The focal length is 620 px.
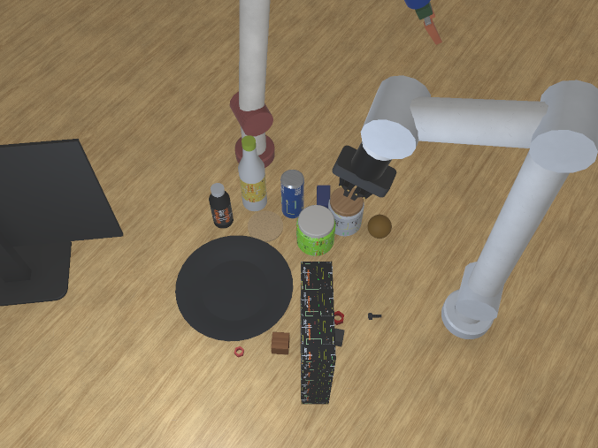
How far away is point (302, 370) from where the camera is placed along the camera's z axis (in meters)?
1.076

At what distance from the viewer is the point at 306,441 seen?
122.3 cm

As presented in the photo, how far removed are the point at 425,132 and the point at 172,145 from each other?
0.890 m

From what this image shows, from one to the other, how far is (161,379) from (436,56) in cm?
116.7

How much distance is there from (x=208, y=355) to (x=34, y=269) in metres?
0.456

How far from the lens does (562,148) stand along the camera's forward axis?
2.623 ft

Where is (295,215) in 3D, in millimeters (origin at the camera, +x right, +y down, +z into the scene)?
(-9, -21, 1480)

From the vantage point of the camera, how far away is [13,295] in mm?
1377

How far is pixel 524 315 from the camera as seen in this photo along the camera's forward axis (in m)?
1.365

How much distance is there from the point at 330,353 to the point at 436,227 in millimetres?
570

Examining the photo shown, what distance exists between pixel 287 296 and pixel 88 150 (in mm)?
666

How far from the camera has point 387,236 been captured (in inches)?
57.93

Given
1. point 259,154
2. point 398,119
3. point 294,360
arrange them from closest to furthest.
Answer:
point 398,119, point 294,360, point 259,154

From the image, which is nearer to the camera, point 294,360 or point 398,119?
point 398,119

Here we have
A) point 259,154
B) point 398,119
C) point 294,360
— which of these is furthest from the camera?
point 259,154

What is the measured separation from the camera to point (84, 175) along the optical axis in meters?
1.143

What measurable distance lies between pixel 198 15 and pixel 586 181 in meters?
1.189

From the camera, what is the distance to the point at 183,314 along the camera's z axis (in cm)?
134.1

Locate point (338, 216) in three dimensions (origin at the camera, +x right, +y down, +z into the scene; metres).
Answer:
(0.089, -0.016, 1.403)

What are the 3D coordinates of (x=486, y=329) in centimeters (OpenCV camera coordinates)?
(40.1, 22.5, 131.4)

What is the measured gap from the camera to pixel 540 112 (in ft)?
2.669

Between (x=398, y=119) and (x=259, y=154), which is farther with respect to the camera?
(x=259, y=154)
